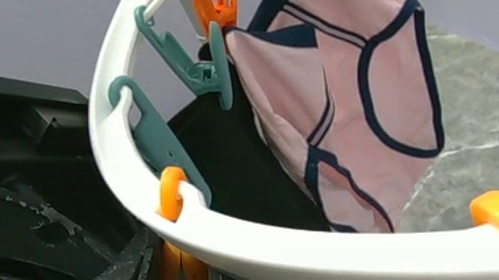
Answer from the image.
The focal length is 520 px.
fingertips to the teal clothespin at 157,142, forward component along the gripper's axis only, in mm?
Estimated 34 mm.
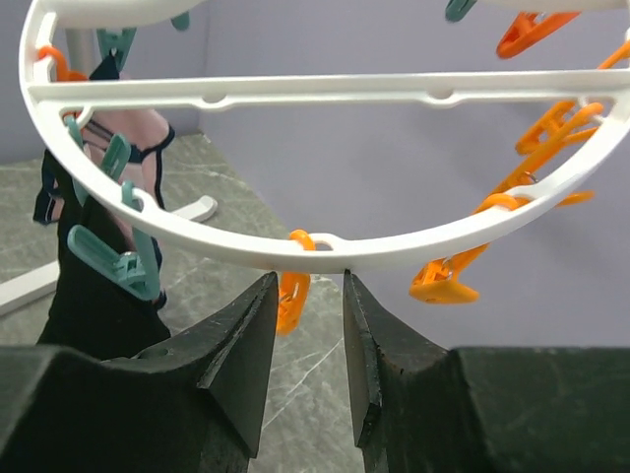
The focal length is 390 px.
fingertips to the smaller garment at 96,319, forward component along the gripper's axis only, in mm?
Estimated 46 mm.
